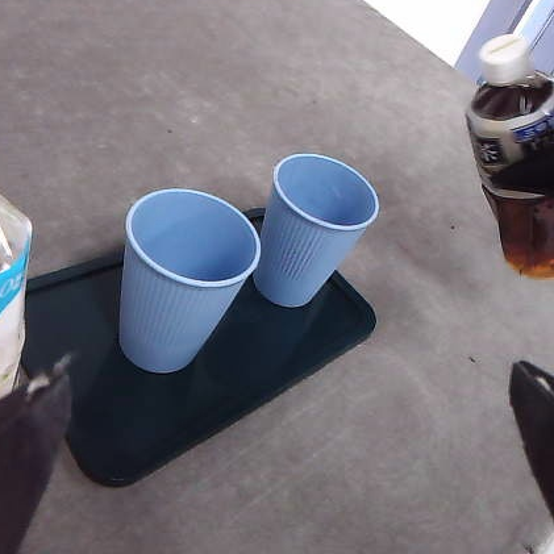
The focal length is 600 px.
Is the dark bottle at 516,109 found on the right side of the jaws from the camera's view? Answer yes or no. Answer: yes
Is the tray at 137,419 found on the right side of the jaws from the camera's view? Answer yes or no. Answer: no
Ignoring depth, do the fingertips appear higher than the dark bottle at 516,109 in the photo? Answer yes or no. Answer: no
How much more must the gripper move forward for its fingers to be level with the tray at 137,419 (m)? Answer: 0.214 m
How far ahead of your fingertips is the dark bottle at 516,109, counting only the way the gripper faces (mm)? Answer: 306 mm
